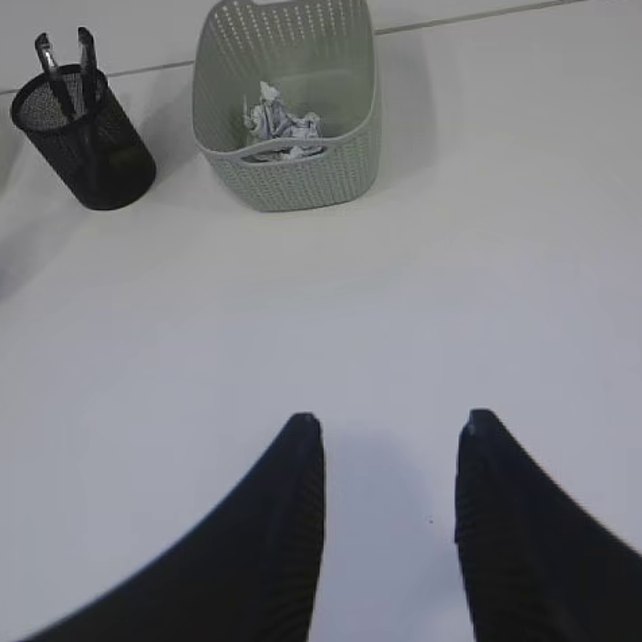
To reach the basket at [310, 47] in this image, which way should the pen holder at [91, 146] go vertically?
up
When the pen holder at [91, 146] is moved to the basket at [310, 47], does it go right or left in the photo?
right
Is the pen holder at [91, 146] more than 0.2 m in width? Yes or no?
no
